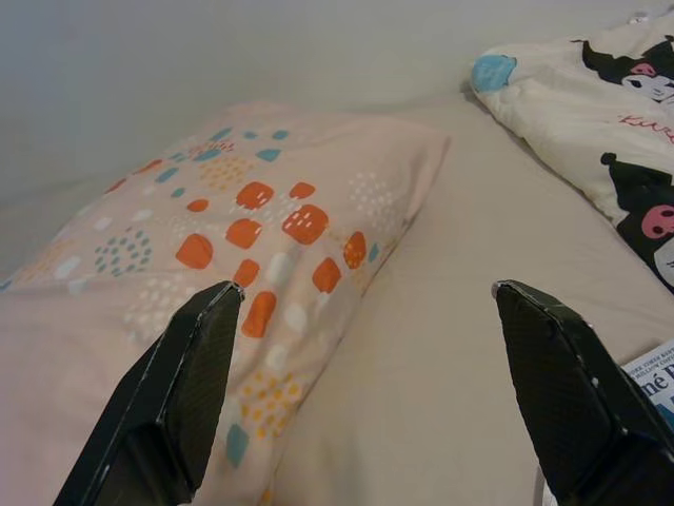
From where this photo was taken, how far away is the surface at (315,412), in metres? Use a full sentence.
Along the camera's viewing axis, the surface at (315,412) is 0.383 m out.
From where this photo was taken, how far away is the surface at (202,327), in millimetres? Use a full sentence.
In camera coordinates, the surface at (202,327) has a depth of 85 mm.
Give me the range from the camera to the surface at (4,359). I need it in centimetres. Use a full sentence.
Looking through the camera, the surface at (4,359) is about 30.3 cm away.
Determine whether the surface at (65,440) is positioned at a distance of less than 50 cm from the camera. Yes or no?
yes
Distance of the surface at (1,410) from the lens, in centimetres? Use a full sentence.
In camera coordinates, the surface at (1,410) has a depth of 27.9 cm.
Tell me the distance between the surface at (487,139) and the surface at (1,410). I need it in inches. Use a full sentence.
In the real scene, the surface at (487,139) and the surface at (1,410) are separated by 26.7 in, point to point.
